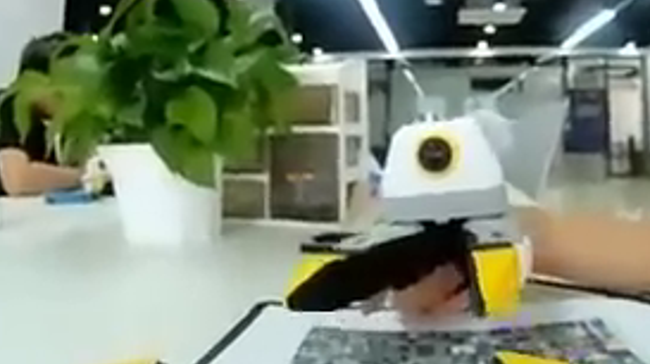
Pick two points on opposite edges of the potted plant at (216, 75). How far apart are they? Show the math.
Physical size ≈ 29.1 cm
Endpoints: (105, 165), (282, 24)
Size in the image = √((282 − 105)² + (165 − 24)²) = 226 px
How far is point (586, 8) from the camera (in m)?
5.197
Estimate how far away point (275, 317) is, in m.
0.357
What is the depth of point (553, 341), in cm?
26.9
